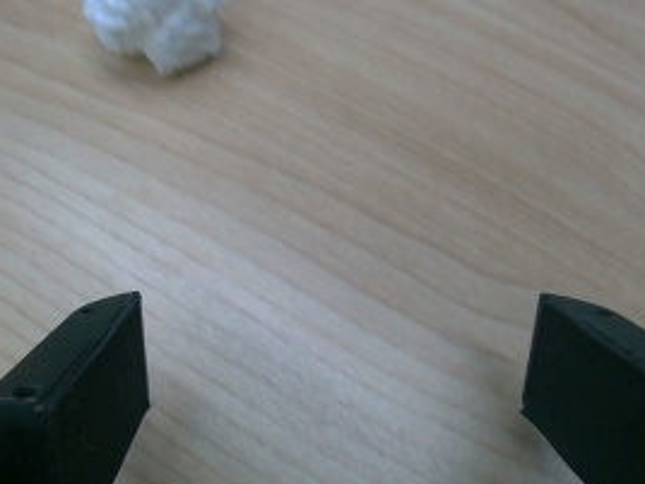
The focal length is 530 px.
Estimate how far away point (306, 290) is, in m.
0.124
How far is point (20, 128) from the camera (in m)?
0.145
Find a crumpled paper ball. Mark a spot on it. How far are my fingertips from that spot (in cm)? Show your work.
Where the fingertips would meet: at (331, 319), depth ≈ 11.2 cm
Crumpled paper ball: at (152, 32), depth ≈ 13.6 cm
Ahead = object depth - fingertip depth = 13.6 - 11.2 = 2.4 cm
Right of the fingertips ≈ -4.5 cm
Down from the fingertips ≈ -7.4 cm
Total distance = √(ahead² + right² + down²) = √(2.4² + (-4.5)² + (-7.4)²) = 9.0 cm
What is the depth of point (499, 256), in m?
0.127
